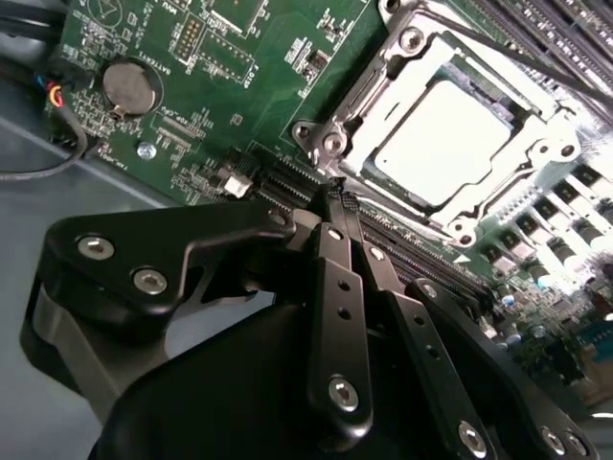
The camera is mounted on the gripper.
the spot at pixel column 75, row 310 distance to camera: 6.8cm
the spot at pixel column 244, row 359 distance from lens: 7.0cm
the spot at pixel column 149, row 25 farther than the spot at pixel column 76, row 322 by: 7.1cm
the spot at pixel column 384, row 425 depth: 6.8cm
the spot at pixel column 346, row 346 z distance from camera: 7.3cm
